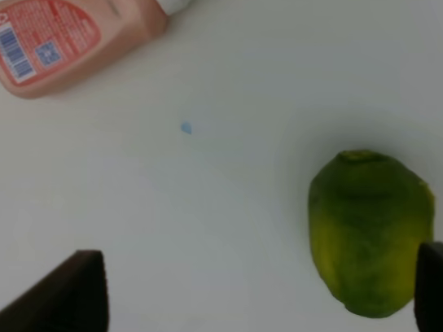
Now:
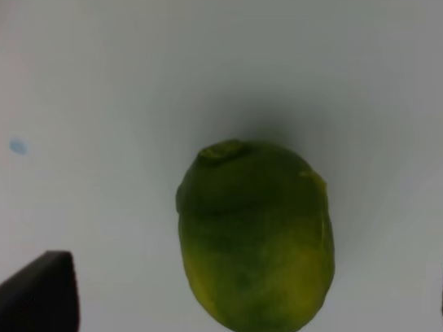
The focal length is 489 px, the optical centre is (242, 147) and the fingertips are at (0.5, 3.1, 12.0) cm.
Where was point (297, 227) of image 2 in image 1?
[413, 222]
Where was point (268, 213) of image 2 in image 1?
[393, 205]
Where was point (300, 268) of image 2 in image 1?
[409, 254]
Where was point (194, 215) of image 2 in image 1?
[335, 195]
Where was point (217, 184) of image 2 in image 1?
[355, 176]
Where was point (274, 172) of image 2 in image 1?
[398, 177]
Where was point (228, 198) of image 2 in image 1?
[364, 187]
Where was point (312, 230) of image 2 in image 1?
[423, 227]
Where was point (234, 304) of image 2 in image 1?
[352, 272]
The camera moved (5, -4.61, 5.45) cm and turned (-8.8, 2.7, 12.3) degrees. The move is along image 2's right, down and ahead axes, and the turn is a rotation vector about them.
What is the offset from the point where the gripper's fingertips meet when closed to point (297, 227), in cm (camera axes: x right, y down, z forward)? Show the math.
In image 1: (413, 222)
Lens distortion: small
With the camera's turn undone = (413, 222) rotated by (8.8, -2.7, -12.3) degrees = (391, 112)
Shift in y = 112 - 227 = -115 px
Pixels from centre = 112 - 147 = -35 px
Depth = (focal length × move down - pixels from centre × move ahead) / shift = (489 × (-4.61) - (-35) × 5.45) / (-115) = (-2254.29 - (-190.75)) / (-115) = -2063.54 / (-115) = 17.9 cm
Right of the camera = (x - centre x) × depth / focal length = (297 - 242) × 17.9 / 489 = 2.0 cm
Down from the camera = (y - centre y) × depth / focal length = (227 - 147) × 17.9 / 489 = 2.9 cm
From the fingertips = (right, down, depth) - fingertips = (2.0, 2.9, 17.9) - (0.5, 3.1, 12.0) = (1.5, -0.2, 5.9) cm
Between the fingers? no
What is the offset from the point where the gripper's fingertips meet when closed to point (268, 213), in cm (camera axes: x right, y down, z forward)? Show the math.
In image 1: (393, 205)
Lens distortion: small
With the camera's turn undone = (393, 205) rotated by (8.8, -2.7, -12.3) degrees = (369, 99)
Shift in y = 99 - 213 = -114 px
Pixels from centre = 99 - 147 = -48 px
Depth = (focal length × move down - pixels from centre × move ahead) / shift = (489 × (-4.61) - (-48) × 5.45) / (-114) = (-2254.29 - (-261.6)) / (-114) = -1992.69 / (-114) = 17.5 cm
Right of the camera = (x - centre x) × depth / focal length = (268 - 242) × 17.5 / 489 = 0.9 cm
Down from the camera = (y - centre y) × depth / focal length = (213 - 147) × 17.5 / 489 = 2.4 cm
From the fingertips = (right, down, depth) - fingertips = (0.9, 2.4, 17.5) - (0.5, 3.1, 12.0) = (0.4, -0.7, 5.5) cm
Between the fingers? no
